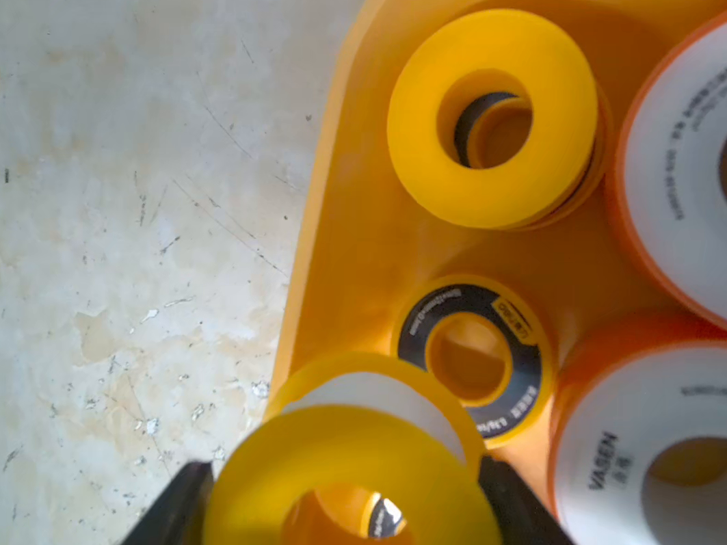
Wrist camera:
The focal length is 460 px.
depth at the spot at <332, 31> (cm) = 19.8
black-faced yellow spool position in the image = <474, 352>
